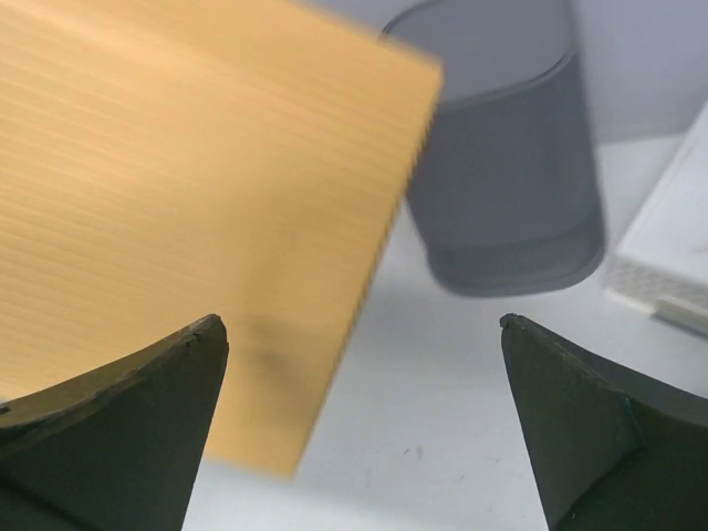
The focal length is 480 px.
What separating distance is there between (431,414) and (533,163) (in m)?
0.314

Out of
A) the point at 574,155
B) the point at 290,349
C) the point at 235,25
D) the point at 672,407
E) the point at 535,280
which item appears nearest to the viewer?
the point at 672,407

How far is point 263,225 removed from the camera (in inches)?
5.91

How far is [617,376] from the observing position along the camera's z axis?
9.2cm

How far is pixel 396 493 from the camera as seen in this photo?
1.768 ft

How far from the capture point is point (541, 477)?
0.117 metres

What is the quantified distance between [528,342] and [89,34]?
149 millimetres

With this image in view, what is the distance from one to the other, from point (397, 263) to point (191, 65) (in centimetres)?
59.5

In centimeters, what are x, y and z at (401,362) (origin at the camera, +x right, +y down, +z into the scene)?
(6.3, 12.7, 62.7)

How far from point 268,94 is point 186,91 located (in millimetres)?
24

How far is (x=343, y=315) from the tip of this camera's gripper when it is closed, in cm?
1.3

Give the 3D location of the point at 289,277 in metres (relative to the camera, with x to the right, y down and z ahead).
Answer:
(-0.021, 0.003, 0.155)

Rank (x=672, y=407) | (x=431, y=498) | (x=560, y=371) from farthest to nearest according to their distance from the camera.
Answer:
(x=431, y=498) → (x=560, y=371) → (x=672, y=407)

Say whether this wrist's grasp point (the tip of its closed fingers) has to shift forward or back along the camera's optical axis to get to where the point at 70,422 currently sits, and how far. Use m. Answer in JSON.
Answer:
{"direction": "back", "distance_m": 0.076}

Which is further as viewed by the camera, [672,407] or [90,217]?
[90,217]

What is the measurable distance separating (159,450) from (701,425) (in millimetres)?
100

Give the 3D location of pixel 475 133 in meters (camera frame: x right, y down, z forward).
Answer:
(0.110, -0.120, 0.425)

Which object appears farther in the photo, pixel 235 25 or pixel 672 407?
pixel 235 25

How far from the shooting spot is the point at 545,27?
1.378 ft

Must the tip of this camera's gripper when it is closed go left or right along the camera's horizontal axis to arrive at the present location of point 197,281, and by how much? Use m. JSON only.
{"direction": "left", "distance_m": 0.054}

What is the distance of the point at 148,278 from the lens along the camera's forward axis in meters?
0.155

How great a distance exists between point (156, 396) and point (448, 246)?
0.500m

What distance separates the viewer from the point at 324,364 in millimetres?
168

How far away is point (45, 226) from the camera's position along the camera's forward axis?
0.492ft

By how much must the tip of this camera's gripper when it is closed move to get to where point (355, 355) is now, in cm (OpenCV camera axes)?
(0.0, 10.7, 51.1)

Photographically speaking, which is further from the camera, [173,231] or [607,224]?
[607,224]

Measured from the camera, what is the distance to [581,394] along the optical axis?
0.307 ft
